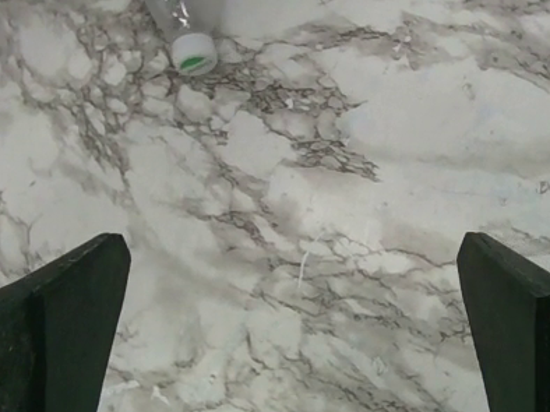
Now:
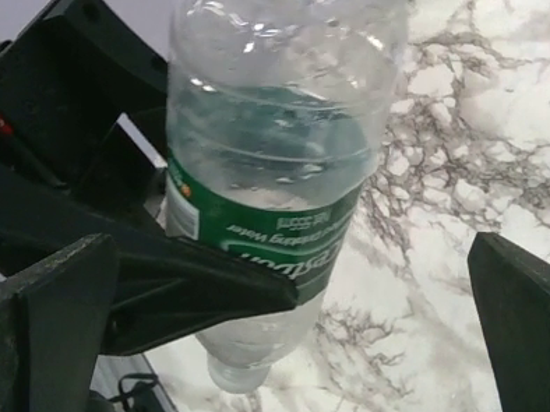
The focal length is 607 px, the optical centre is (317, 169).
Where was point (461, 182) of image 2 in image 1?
[184, 88]
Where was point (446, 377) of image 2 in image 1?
[173, 313]
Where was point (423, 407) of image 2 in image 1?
[149, 349]
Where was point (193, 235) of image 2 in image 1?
moved
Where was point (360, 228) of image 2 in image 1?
[72, 150]
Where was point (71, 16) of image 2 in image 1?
moved
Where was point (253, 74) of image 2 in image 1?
out of view
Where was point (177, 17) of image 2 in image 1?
out of view
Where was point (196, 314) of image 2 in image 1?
moved
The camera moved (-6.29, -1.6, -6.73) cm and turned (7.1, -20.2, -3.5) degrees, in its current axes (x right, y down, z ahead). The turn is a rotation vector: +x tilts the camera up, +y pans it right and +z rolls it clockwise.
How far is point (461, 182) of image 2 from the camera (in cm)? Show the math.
Same point in image 1: (184, 88)
Lens distortion: small
Corrected for the turn = (184, 88) rotated by (-7.1, 20.2, 3.5) degrees = (404, 164)
Shift in x = 404 - 461 = -57 px
Pixels from centre = 404 - 317 = 87 px
Depth = (focal length × move right - pixels from centre × move ahead) / shift = (607 × (-6.29) - 87 × (-6.73)) / (-57) = (-3818.03 - (-585.51)) / (-57) = -3232.52 / (-57) = 56.7 cm
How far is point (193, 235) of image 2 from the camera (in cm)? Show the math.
Same point in image 1: it moved, so can't triangulate
Depth by eye ≈ 20.1 cm
